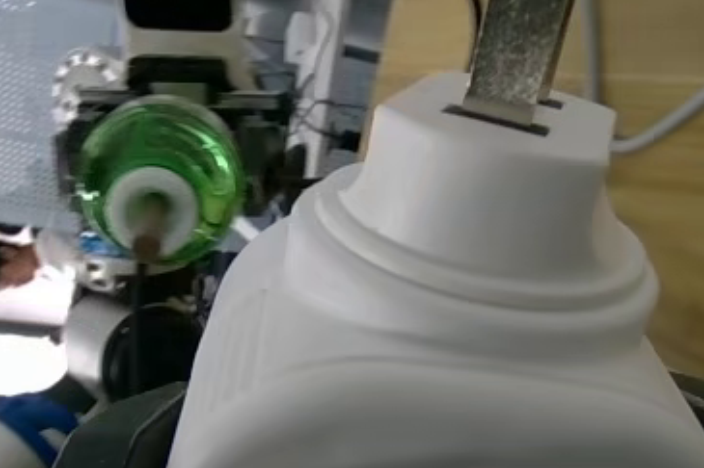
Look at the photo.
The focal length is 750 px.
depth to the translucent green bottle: 24.4 cm
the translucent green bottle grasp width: 5.4 cm
